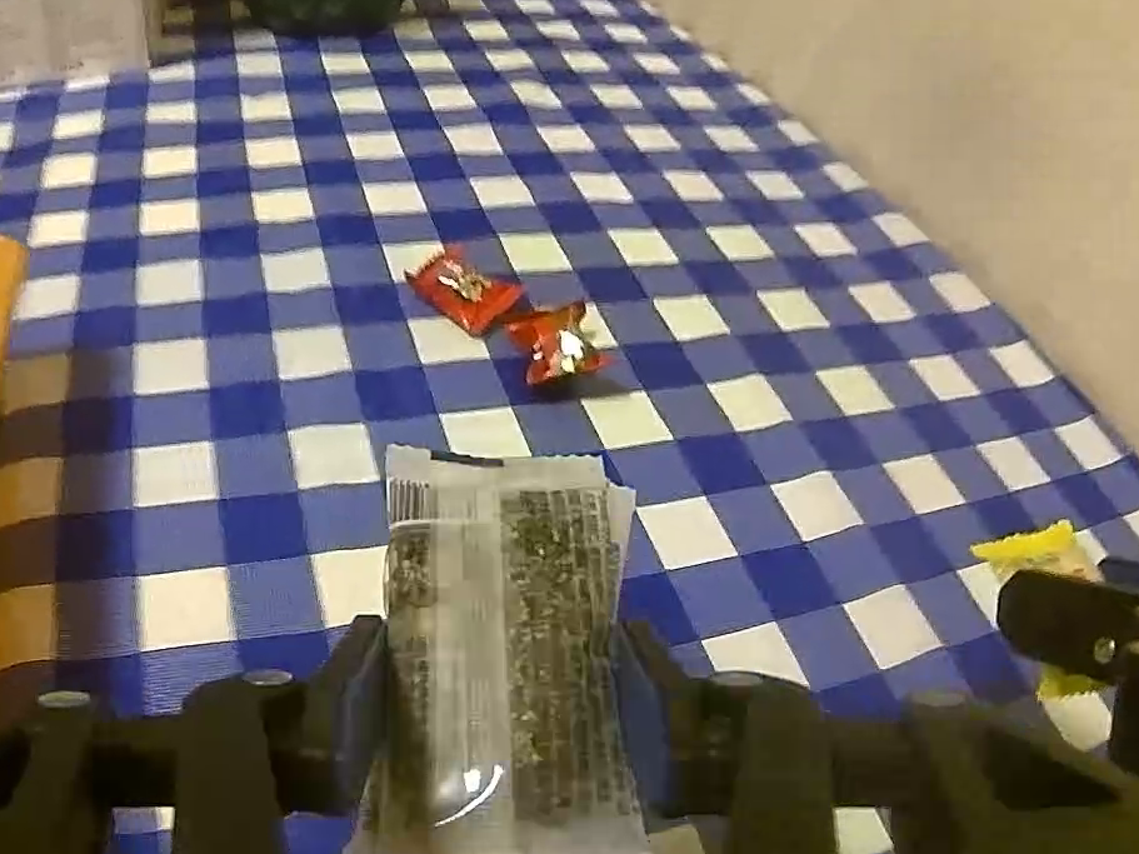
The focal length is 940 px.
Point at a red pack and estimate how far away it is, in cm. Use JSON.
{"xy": [450, 283], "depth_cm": 37.6}
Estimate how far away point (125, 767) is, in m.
0.086
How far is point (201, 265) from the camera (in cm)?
39.0
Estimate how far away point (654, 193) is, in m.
0.483
